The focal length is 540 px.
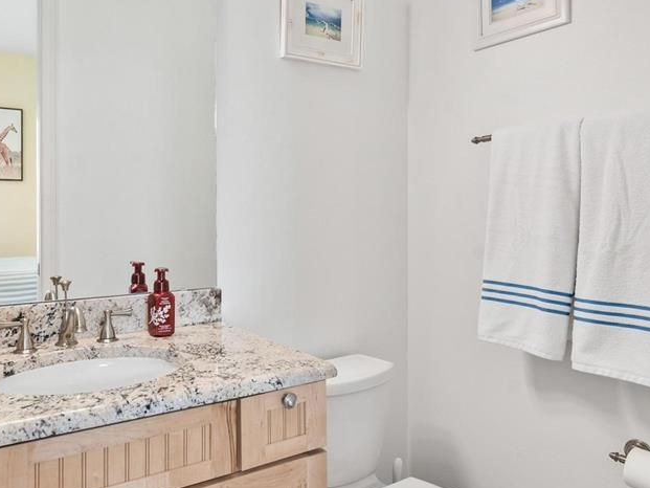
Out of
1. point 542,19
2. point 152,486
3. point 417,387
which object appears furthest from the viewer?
point 417,387

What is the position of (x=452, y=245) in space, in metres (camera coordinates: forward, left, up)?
(1.96, -0.43, 0.00)

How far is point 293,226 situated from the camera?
175 centimetres

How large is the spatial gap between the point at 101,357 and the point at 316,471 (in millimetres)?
544

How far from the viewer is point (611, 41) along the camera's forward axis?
155cm

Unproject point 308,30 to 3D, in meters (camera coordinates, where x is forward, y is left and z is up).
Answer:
(1.73, 0.06, 0.70)

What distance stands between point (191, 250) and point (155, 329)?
267 mm

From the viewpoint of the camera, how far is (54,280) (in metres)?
1.28

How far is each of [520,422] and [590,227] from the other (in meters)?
0.67

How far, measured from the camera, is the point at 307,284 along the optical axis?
180cm

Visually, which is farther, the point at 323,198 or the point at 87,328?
the point at 323,198

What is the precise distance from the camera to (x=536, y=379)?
69.7 inches

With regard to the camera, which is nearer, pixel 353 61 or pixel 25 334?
pixel 25 334

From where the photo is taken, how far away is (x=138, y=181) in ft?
4.65

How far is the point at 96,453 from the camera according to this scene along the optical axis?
2.86ft

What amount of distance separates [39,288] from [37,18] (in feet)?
2.24

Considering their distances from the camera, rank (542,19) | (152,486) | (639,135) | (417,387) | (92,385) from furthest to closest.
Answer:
(417,387) → (542,19) → (639,135) → (92,385) → (152,486)

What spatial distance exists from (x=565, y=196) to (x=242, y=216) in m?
0.90

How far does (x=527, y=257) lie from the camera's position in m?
1.63

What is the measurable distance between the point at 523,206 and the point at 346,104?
2.16 ft

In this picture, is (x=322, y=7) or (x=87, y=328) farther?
(x=322, y=7)

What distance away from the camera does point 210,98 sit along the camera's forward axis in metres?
1.53

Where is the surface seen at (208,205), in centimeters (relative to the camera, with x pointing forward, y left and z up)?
(154, 34, 11)
